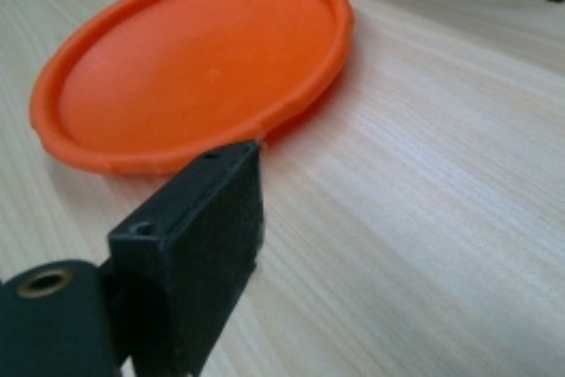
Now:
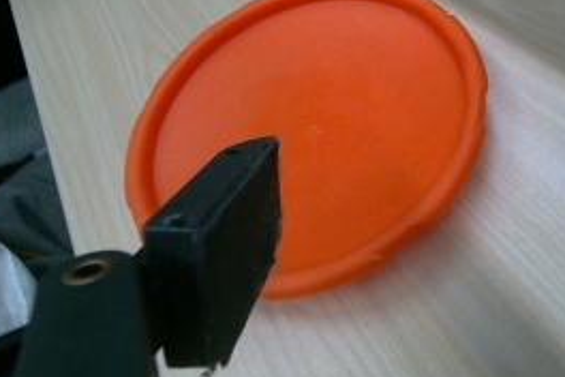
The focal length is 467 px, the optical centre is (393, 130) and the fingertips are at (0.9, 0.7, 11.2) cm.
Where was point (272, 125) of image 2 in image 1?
[175, 74]
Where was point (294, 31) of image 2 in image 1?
[194, 6]
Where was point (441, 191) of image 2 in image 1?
[311, 80]
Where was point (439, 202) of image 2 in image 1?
[310, 87]
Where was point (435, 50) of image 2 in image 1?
[315, 7]
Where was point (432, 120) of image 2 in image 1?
[311, 51]
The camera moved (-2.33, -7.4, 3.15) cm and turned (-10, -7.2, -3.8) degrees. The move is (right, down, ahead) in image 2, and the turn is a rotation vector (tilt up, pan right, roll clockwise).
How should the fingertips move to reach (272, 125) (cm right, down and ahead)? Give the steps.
Match in image 1: (175, 74)
Lens distortion: small
With the camera's turn undone = (175, 74) rotated by (10, 7.2, 3.8) degrees = (243, -19)
Shift in y = -19 - 125 = -144 px
Pixels from centre = -19 - 130 = -149 px
Depth = (focal length * move down - pixels from centre * move ahead) / shift = (467 * (-7.4) - (-149) * 3.15) / (-144) = (-3455.8 - (-469.35)) / (-144) = -2986.45 / (-144) = 20.7 cm
Right of the camera = (x - centre x) * depth / focal length = (272 - 393) * 20.7 / 467 = -5.4 cm
Down from the camera = (y - centre y) * depth / focal length = (125 - 130) * 20.7 / 467 = -0.2 cm
Offset = (right, down, depth) - fingertips = (-5.4, -0.2, 20.7) - (0.9, 0.7, 11.2) = (-6.3, -0.9, 9.5) cm
Is that point where the fingertips would close? no
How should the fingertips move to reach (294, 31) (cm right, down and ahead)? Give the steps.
Match in image 1: (194, 6)
Lens distortion: small
With the camera's turn undone = (194, 6) rotated by (10, 7.2, 3.8) degrees = (261, -90)
Shift in y = -90 - 31 = -121 px
Pixels from centre = -90 - 130 = -220 px
Depth = (focal length * move down - pixels from centre * move ahead) / shift = (467 * (-7.4) - (-220) * 3.15) / (-121) = (-3455.8 - (-693)) / (-121) = -2762.8 / (-121) = 22.8 cm
Right of the camera = (x - centre x) * depth / focal length = (294 - 393) * 22.8 / 467 = -4.8 cm
Down from the camera = (y - centre y) * depth / focal length = (31 - 130) * 22.8 / 467 = -4.8 cm
Offset = (right, down, depth) - fingertips = (-4.8, -4.8, 22.8) - (0.9, 0.7, 11.2) = (-5.7, -5.5, 11.6) cm
Is that point where the fingertips would close? no
